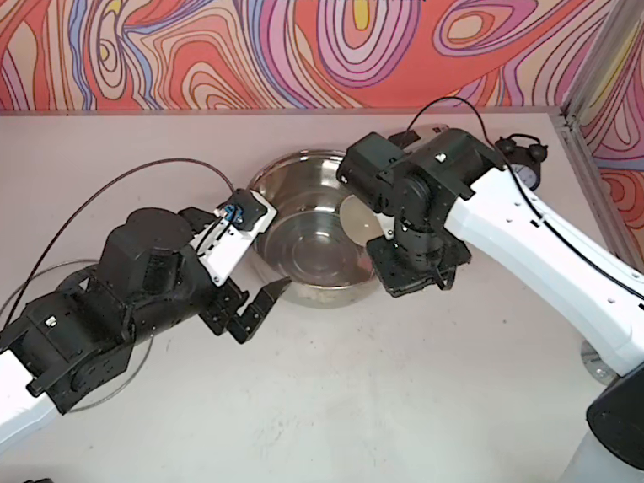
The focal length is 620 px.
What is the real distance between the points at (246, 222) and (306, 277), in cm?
45.5
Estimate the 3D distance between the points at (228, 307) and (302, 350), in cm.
35.8
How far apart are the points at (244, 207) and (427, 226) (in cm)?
16.9
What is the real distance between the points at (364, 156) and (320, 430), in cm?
43.3
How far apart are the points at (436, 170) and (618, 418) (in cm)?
23.5
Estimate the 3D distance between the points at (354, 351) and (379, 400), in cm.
7.7
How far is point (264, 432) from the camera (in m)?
0.846
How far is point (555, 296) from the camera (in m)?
0.493
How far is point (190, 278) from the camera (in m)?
0.588
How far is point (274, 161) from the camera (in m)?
0.990
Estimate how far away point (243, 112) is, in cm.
125.6
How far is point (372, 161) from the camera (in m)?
0.620
